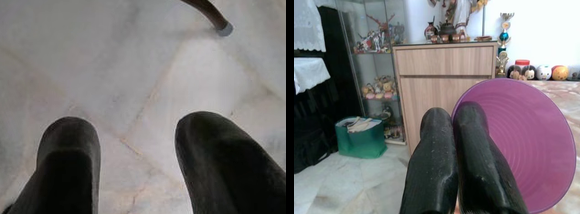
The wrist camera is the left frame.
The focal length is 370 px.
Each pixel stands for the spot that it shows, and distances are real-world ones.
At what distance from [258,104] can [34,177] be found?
69.0 cm

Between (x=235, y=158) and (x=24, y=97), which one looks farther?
(x=24, y=97)

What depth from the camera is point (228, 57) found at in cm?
71.4

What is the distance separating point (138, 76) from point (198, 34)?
0.453 feet

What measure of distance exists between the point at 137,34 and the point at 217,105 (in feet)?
0.64

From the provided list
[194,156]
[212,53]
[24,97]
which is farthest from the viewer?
[212,53]

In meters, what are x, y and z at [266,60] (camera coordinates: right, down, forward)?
(0.226, -0.086, 0.733)

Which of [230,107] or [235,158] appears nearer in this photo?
[235,158]

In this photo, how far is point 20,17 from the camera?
0.63 meters

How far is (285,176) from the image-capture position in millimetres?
72

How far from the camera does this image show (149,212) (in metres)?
0.65

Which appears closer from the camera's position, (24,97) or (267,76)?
(24,97)

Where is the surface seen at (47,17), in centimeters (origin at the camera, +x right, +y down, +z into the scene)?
(-16.9, -15.7, 63.9)

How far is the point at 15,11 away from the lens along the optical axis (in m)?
0.63

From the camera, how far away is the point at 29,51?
0.63 metres

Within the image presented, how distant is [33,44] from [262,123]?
44.2 centimetres

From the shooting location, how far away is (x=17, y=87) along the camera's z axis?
2.021ft

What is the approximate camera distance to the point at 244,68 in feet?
2.36

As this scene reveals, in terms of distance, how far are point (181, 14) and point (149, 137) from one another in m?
0.23

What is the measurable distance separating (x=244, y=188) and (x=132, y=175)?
592 millimetres

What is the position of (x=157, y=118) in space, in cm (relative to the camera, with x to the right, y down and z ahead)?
(2.4, 2.0, 67.0)

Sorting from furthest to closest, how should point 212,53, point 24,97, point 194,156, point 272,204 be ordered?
point 212,53, point 24,97, point 194,156, point 272,204

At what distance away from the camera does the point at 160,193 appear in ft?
2.15
